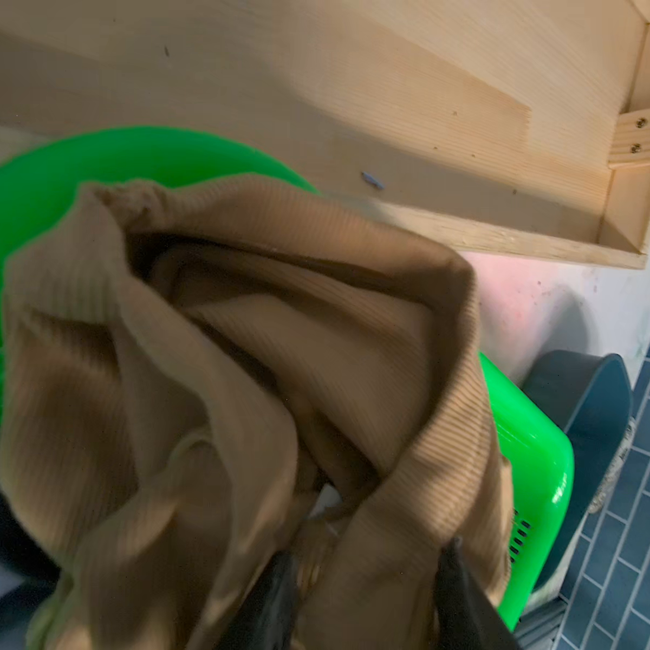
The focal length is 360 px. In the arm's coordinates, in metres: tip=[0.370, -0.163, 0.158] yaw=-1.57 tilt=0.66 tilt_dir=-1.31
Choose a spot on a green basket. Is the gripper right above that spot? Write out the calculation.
Green basket: pixel (10, 210)
Going straight down, the gripper lands at: (212, 381)
Offset right in the image ≈ -0.056 m
Offset up in the image ≈ 0.081 m
Image right, in the arm's axes = (cos(yaw), sin(yaw)) = (cos(-1.57), sin(-1.57)) = (0.001, -1.000)
Image up, in the arm's axes = (-sin(yaw), cos(yaw)) = (1.000, 0.001)
Move = offset right × image right + offset up × image up = -0.056 × (0.001, -1.000) + 0.081 × (1.000, 0.001) = (0.081, 0.056) m
Goal = tip + move = (0.370, -0.163) + (0.081, 0.056) = (0.451, -0.107) m
Length of the move = √(0.081² + 0.056²) = 0.098 m
Lined up (within 0.02 m)? 0.098 ≥ 0.02, so no
